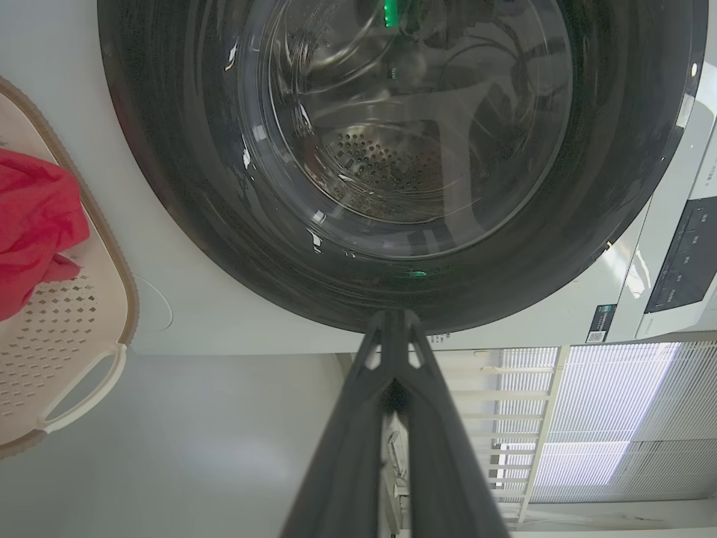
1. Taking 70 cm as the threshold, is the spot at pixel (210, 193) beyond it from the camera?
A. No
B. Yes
A.
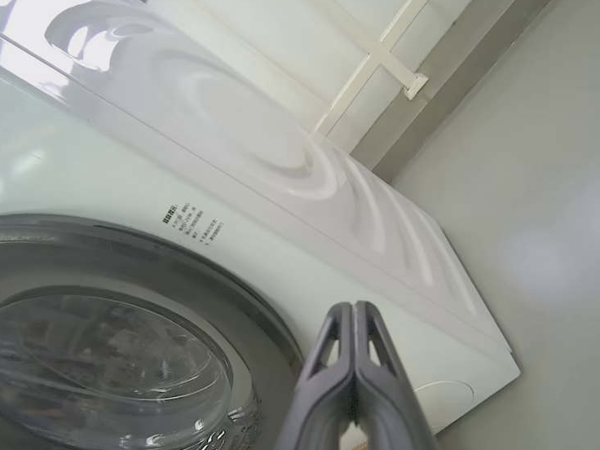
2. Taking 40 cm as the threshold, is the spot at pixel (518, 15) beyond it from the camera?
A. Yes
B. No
A.
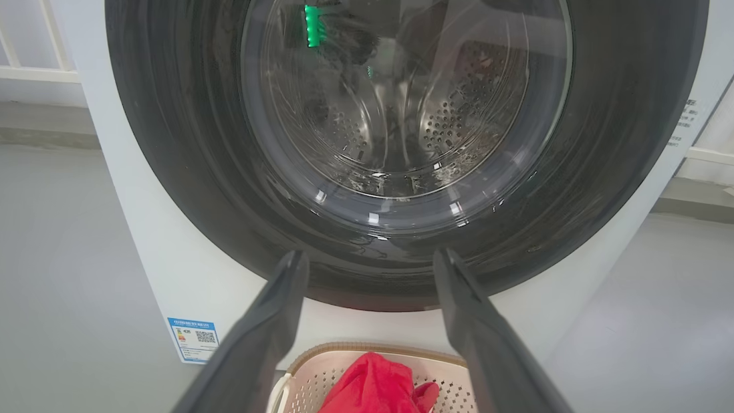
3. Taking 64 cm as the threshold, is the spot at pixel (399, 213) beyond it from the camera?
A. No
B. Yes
A.
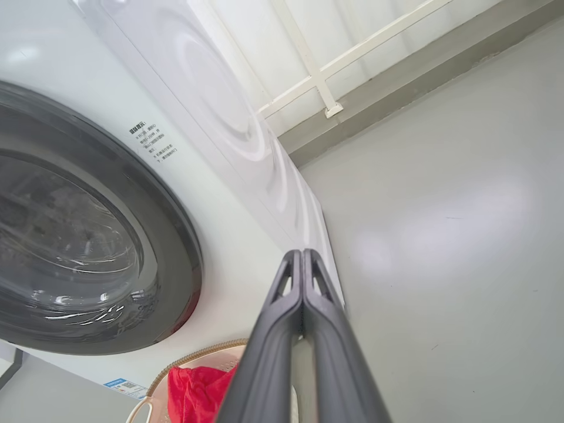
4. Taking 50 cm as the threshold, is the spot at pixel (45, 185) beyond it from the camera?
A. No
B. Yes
A.
